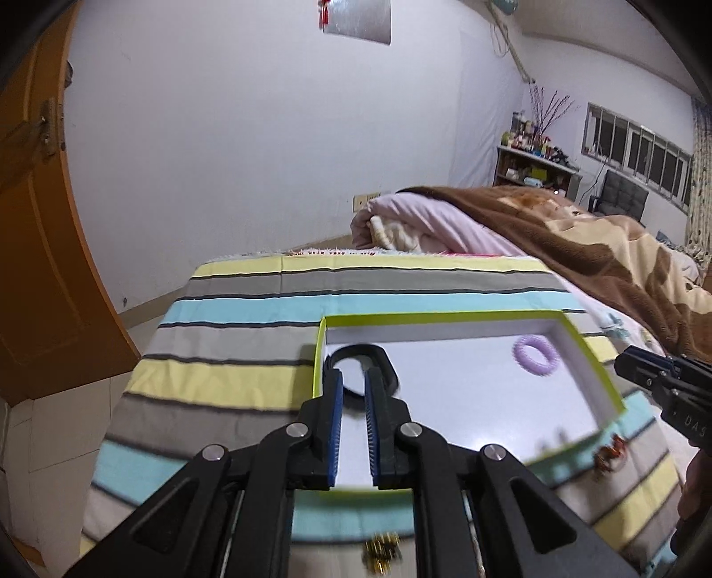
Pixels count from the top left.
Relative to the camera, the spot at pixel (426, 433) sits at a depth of 7.4 cm.
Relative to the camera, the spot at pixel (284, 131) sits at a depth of 98.3 cm.
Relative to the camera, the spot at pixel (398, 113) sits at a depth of 120.7 cm.
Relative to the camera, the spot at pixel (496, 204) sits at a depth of 64.7 cm.
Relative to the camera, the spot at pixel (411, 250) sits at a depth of 61.5 cm.
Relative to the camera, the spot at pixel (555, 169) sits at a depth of 162.4 cm.
